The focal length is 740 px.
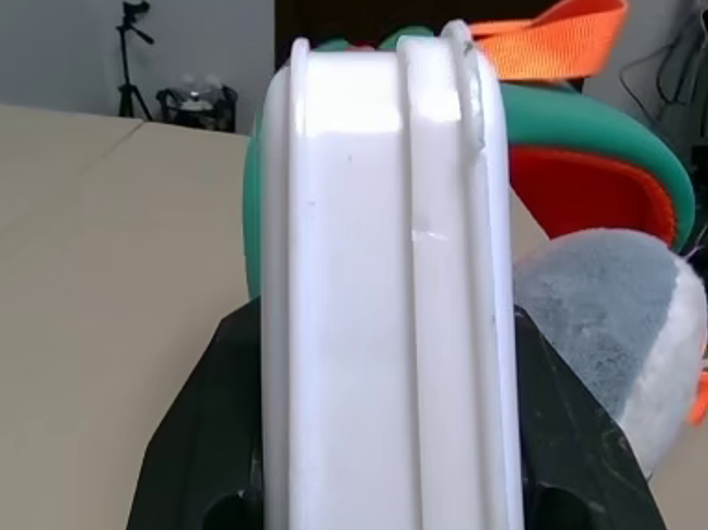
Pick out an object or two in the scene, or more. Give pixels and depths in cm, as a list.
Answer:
- pencil case (390, 304): 8.3 cm

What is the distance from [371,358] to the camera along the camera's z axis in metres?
0.082

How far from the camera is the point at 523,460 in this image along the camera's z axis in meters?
0.083

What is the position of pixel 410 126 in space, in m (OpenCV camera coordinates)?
(0.007, -0.016, 0.088)

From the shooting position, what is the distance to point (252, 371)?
0.095 m

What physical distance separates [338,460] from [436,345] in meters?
0.017

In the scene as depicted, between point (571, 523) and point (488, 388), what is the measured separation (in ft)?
0.054

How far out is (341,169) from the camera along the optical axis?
8.7 cm

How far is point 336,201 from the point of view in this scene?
0.086 metres

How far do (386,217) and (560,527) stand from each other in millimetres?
39

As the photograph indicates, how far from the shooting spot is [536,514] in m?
0.080

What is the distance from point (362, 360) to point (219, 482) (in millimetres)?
20

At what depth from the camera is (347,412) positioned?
8.0cm

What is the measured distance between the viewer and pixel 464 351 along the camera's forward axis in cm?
8.1

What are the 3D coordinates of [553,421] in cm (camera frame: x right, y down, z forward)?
(2.3, 1.9, 8.7)
